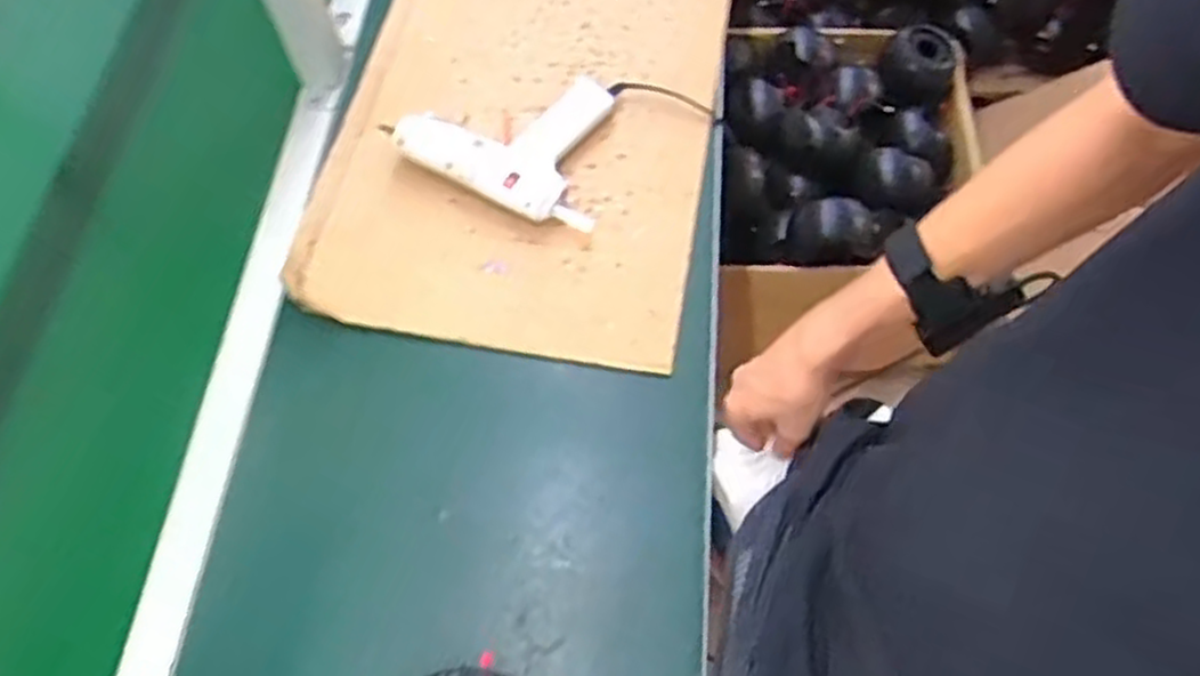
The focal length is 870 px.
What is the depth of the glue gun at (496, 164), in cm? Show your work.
Opposite edges: (380, 126), (599, 124)
Physical size: about 21.6 cm
Size in the image = sqrt((599 - 380)^2 + (126 - 124)^2) = 219 px
Distance from the camera = focal length * physical size / size in the image = 870 * 21.6 / 219 = 85.8 cm
